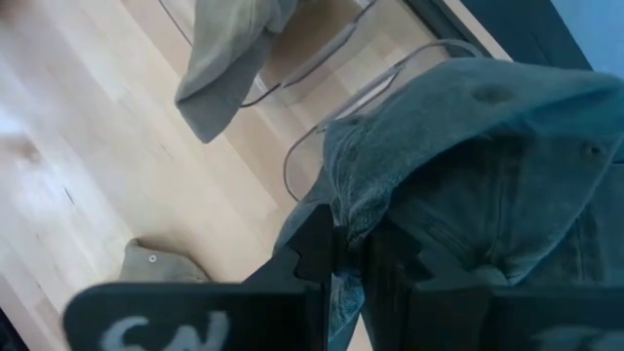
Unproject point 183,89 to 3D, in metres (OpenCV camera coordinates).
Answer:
(-0.078, -0.053, 0.192)

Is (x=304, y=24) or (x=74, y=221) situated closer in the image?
(x=304, y=24)

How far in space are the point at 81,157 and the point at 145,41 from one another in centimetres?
18.3

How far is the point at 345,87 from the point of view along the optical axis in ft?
1.114

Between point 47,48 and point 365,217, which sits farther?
point 47,48

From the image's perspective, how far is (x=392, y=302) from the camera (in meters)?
0.071

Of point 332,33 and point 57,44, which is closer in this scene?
point 332,33

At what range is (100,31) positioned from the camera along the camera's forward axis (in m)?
0.403

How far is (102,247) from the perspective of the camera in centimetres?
43.3

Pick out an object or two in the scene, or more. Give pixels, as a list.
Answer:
- clear holder [317, 136]

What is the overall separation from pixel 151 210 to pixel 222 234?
10.5 centimetres

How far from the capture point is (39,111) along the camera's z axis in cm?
43.9

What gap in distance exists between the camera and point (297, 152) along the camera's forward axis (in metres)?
0.357

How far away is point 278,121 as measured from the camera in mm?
359

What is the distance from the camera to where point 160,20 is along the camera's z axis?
38.3 centimetres

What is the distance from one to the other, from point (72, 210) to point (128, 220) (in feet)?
0.310

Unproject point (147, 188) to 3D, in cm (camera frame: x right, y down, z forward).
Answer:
(-21.2, 1.7, 40.8)

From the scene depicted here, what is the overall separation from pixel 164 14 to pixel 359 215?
0.406 m
